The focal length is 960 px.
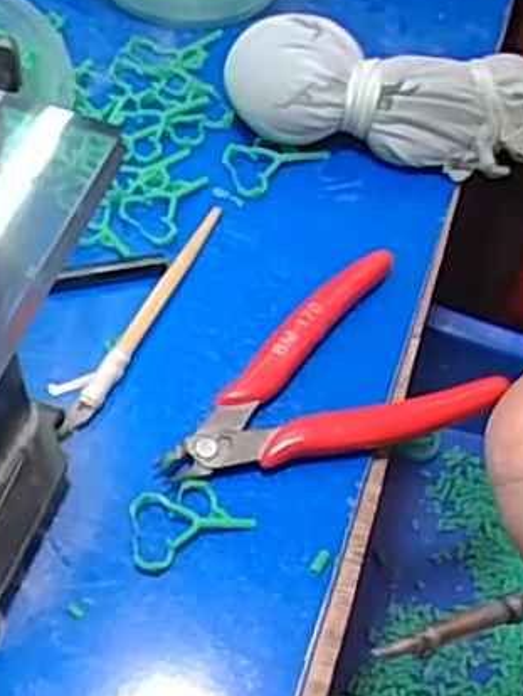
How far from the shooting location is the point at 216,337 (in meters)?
0.358

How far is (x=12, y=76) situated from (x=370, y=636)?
316mm

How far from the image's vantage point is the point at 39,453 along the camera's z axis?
30.9cm

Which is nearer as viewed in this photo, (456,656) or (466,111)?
(466,111)

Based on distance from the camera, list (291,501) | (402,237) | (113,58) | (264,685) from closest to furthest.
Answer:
(264,685), (291,501), (402,237), (113,58)

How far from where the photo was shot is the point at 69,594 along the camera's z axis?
0.295 meters

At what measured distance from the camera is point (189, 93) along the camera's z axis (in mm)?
429

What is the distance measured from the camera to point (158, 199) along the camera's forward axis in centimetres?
39.2

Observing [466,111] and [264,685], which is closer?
[264,685]

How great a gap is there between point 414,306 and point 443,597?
0.519ft

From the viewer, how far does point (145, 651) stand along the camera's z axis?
0.286 metres

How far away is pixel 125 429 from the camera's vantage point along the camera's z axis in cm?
33.3

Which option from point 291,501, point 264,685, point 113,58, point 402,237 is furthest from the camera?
point 113,58

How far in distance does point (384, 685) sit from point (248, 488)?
16.3 cm

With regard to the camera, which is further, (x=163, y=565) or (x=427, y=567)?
(x=427, y=567)

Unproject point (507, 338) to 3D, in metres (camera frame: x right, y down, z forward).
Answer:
(0.113, -0.003, 0.449)

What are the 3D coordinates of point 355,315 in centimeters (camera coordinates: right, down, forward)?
(3.6, -1.2, 36.8)

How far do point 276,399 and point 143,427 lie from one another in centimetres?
4.8

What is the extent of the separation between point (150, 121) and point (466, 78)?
0.423 feet

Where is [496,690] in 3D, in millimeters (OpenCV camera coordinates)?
(110, 159, 431)

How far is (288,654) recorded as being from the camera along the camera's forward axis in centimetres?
29.0

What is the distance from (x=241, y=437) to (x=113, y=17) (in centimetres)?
23.2

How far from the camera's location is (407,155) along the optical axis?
1.328ft
